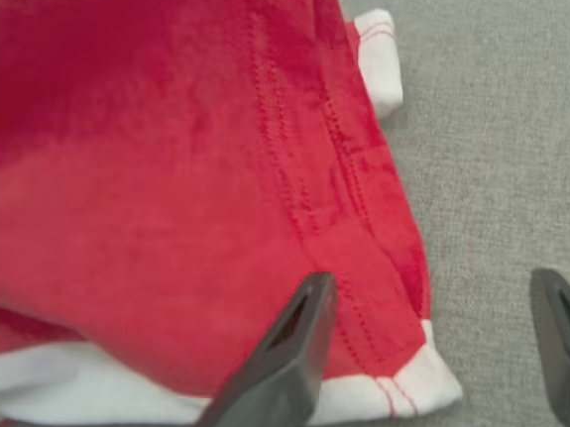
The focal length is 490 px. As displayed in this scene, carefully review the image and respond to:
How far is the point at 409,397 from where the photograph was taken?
10.3cm

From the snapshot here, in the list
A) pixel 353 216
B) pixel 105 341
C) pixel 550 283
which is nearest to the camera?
pixel 550 283

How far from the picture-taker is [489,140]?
0.516 feet

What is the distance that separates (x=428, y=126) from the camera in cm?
16.7

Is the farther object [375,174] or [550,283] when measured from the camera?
[375,174]

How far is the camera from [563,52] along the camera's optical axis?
18.4 cm

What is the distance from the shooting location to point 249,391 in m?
0.079

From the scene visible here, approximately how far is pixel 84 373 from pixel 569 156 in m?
0.148

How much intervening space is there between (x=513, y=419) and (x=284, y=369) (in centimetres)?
5.7

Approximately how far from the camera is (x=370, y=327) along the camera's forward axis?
0.374ft

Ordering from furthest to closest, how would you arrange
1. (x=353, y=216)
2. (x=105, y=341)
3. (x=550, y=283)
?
(x=353, y=216)
(x=105, y=341)
(x=550, y=283)

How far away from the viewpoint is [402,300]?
0.117 meters

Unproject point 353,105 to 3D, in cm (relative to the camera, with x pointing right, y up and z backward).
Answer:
(2.1, 3.3, -15.2)

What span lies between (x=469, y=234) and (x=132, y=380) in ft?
0.306

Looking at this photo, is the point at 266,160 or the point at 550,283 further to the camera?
the point at 266,160

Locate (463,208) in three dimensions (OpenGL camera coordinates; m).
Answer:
(0.053, 0.002, -0.140)

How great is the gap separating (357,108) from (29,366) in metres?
0.106

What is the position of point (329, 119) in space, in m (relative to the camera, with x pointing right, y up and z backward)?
(0.014, 0.028, -0.151)

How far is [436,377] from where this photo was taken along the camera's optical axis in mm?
104

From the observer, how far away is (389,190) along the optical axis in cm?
13.9

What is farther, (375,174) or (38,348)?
(375,174)
